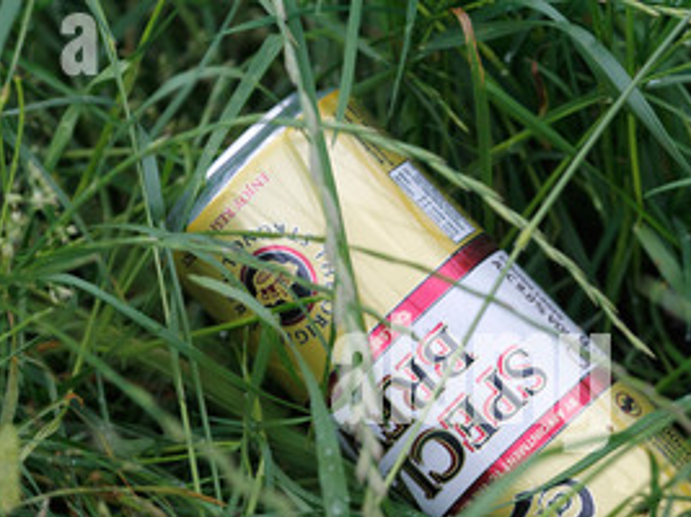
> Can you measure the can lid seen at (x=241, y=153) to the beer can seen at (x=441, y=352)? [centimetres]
Roughly 7.8 centimetres.
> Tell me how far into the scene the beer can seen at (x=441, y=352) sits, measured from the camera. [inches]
17.2 inches from the camera.
